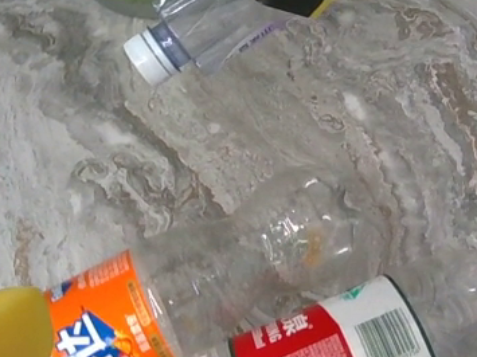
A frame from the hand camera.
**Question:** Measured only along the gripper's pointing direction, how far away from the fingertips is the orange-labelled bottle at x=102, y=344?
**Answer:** 4.3 inches.

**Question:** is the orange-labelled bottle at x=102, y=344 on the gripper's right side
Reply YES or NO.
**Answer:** NO.

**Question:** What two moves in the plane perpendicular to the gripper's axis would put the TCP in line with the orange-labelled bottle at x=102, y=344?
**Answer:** Left: 3.8 inches and down: 5.4 inches.

